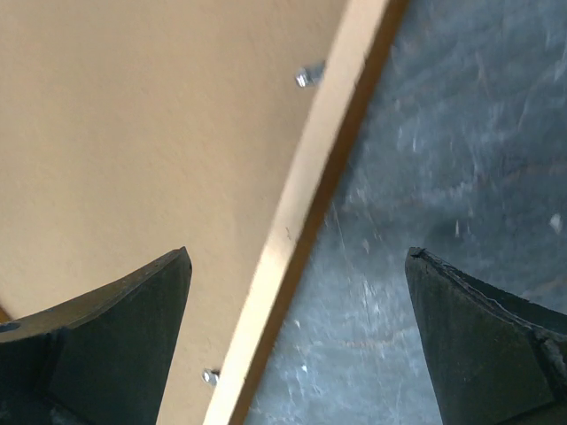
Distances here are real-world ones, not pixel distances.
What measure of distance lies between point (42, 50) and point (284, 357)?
267mm

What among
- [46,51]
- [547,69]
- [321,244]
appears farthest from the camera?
[46,51]

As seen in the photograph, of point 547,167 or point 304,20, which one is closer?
point 547,167

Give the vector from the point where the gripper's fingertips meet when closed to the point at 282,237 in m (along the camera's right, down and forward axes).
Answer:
(-0.006, -0.005, 0.036)

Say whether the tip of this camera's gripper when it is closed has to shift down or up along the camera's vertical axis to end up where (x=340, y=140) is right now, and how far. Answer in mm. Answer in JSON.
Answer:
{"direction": "up", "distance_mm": 48}

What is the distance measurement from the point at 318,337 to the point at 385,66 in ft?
0.426

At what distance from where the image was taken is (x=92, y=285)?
0.281 meters

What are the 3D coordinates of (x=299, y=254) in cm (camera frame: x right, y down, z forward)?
(0.8, 2.0, 18.4)

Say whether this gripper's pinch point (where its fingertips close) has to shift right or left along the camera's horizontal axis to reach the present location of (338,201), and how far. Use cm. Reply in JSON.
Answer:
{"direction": "right", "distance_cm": 2.0}

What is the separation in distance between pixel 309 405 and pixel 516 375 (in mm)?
148

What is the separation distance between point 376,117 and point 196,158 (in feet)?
0.345

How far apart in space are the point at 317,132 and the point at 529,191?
3.35 inches

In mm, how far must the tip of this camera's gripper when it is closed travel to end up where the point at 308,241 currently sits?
35

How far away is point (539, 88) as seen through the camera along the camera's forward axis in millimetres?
128

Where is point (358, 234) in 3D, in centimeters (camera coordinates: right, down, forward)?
(3.4, 1.0, 17.1)

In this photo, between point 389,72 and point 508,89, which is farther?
point 389,72

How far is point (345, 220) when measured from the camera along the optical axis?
0.570ft

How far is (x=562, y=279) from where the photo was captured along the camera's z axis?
0.429ft

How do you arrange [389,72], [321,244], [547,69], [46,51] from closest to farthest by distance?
[547,69] < [389,72] < [321,244] < [46,51]

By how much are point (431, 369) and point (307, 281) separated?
79mm

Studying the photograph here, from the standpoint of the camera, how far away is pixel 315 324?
0.625ft

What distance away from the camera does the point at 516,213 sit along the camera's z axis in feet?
0.446

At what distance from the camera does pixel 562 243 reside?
0.425ft

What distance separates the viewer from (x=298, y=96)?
0.177m

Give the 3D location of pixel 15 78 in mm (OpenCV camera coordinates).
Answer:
(-205, -103, 301)

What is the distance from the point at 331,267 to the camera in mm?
181
